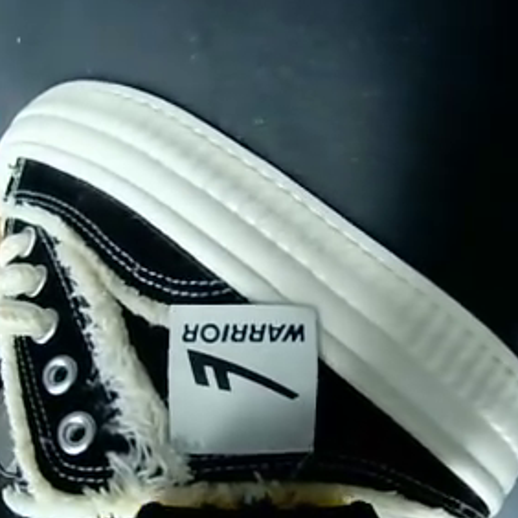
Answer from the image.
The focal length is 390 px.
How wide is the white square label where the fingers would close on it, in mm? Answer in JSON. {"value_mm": 34}
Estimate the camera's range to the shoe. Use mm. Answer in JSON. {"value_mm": 100}
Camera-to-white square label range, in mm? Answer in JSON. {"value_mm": 87}
